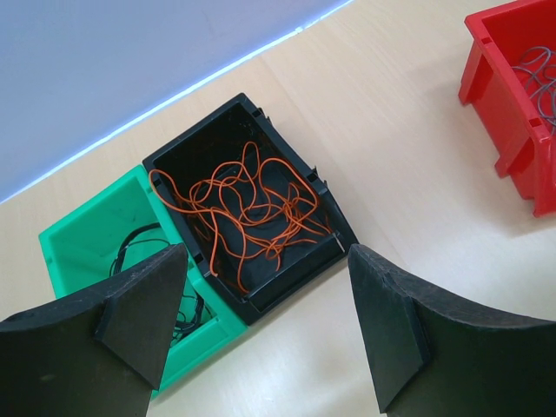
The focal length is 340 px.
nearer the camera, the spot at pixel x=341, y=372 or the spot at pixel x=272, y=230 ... the spot at pixel x=341, y=372
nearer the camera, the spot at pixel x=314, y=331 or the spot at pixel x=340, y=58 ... the spot at pixel x=314, y=331
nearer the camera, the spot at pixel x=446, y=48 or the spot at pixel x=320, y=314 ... the spot at pixel x=320, y=314
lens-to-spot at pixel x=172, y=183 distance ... 31 cm
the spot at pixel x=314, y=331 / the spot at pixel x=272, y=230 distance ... 10 cm
